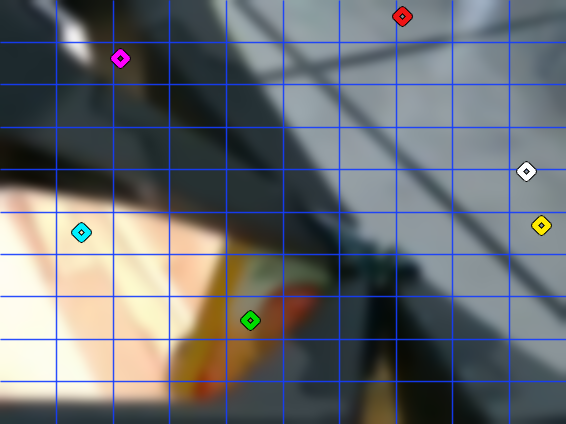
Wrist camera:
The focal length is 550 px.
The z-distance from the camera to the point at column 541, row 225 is 1.93 m.
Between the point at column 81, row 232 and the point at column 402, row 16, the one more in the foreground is the point at column 81, row 232.
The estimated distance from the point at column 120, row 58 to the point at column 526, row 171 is 2.26 m.
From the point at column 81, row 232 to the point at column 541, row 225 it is 1.80 m.
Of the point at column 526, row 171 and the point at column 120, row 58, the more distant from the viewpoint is the point at column 526, row 171.
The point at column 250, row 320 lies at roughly 0.13 m from the camera.
